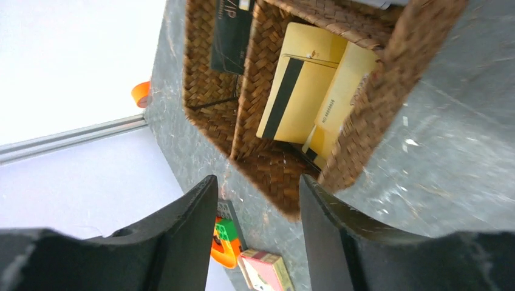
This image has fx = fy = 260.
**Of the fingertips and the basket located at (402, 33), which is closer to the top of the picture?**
The basket located at (402, 33).

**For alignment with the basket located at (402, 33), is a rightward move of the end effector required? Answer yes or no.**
Yes.

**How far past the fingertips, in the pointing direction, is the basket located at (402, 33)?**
3 cm.

